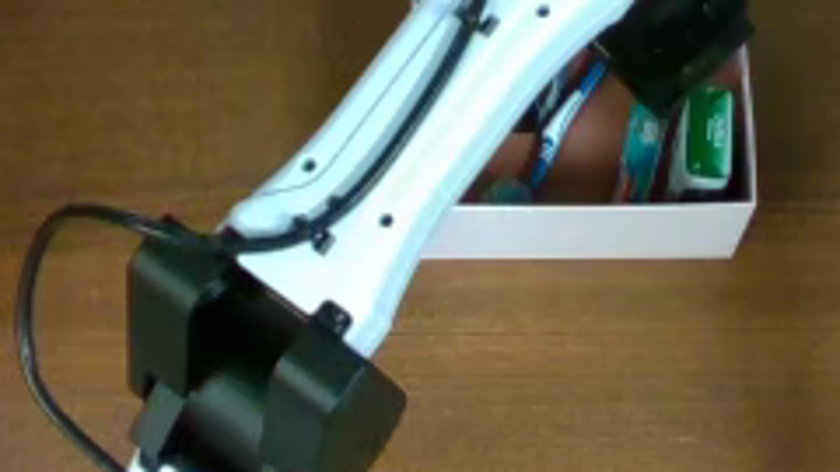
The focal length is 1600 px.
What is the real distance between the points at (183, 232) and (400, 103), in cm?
8.6
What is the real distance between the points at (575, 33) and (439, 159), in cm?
7.2
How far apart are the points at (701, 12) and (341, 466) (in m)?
0.290
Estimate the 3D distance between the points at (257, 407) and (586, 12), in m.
0.187
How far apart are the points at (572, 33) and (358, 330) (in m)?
0.131
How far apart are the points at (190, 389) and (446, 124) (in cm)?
13.9
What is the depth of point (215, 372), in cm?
58.9
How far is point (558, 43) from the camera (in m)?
0.568
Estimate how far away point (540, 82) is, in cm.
58.2
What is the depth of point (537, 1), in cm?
55.6
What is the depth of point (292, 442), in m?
0.551
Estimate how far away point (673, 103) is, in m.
0.757
